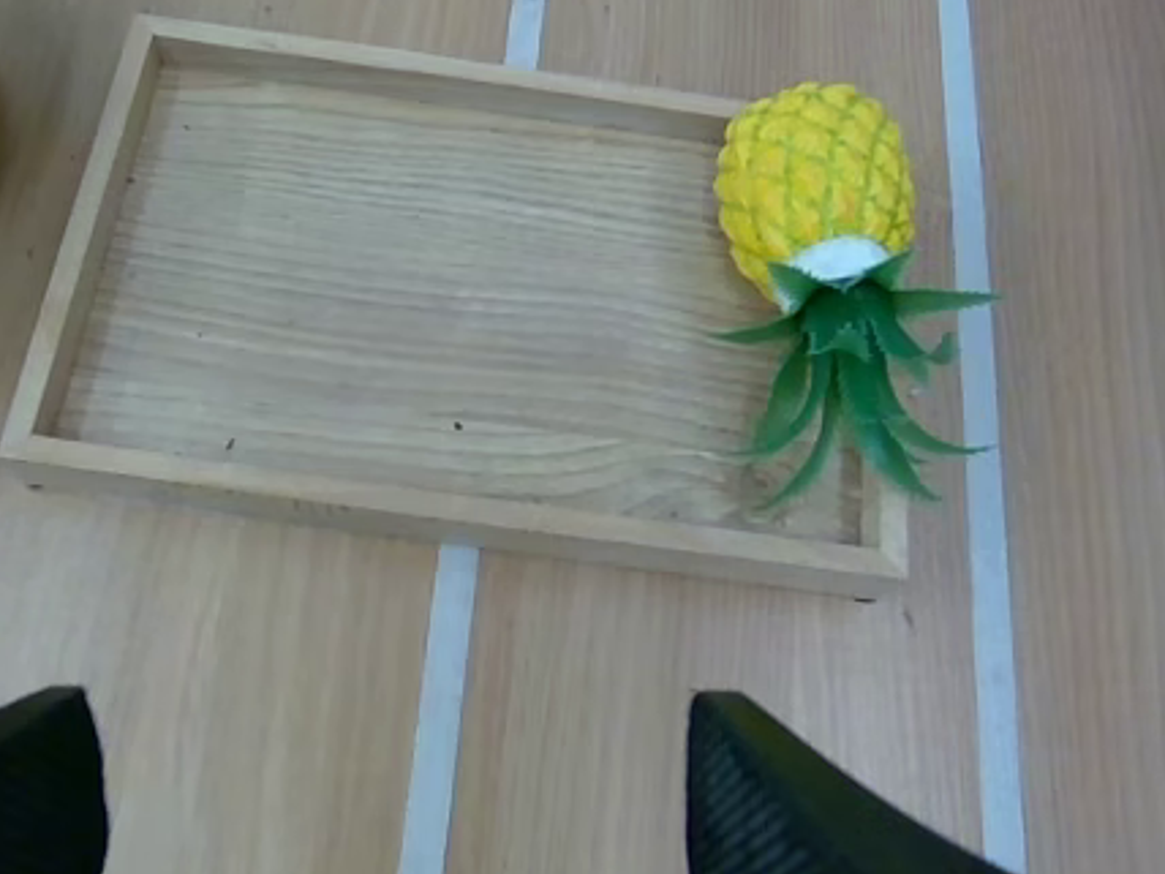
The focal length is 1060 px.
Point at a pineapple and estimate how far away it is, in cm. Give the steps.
Location: (812, 183)
Edge pixels: (845, 86), (867, 458)
Span in pixels = √((867 - 845)² + (458 - 86)²) = 373 px
Physical span ≈ 11.0 cm
Depth = focal length · physical span / span in pixels = 1060 · 11.0 / 373 = 31.3 cm
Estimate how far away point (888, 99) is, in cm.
38.9
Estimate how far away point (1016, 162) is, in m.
0.384
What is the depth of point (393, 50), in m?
0.353
